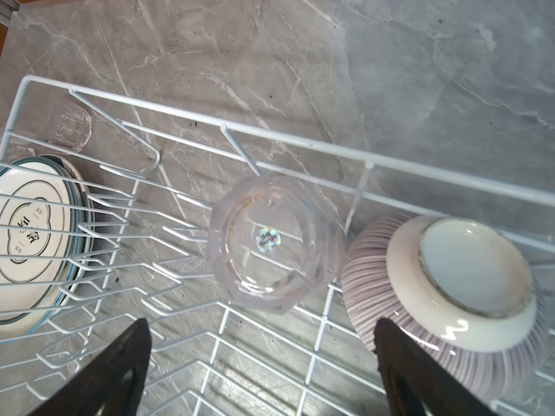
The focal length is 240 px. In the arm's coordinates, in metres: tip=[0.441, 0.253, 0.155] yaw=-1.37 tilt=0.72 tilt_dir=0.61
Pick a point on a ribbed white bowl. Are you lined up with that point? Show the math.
Ribbed white bowl: pixel (450, 282)
Going straight down, the gripper lands at: (309, 277)
Offset right in the picture ≈ 0.081 m
Offset up in the picture ≈ 0.013 m (measured parallel to the ground, though from here the point appears below the landing spot)
Picture right, in the arm's axes = (cos(yaw), sin(yaw)) = (cos(-1.37), sin(-1.37)) = (0.199, -0.980)
Picture up, in the arm's axes = (-sin(yaw), cos(yaw)) = (0.980, 0.199)
Move = offset right × picture right + offset up × picture up = 0.081 × (0.199, -0.980) + 0.013 × (0.980, 0.199) = (0.029, -0.077) m
Target = tip + move = (0.441, 0.253) + (0.029, -0.077) = (0.470, 0.176) m
Length of the move = √(0.029² + (-0.077)²) = 0.082 m
Lined up (within 0.02 m)? 0.082 ≥ 0.02, so no
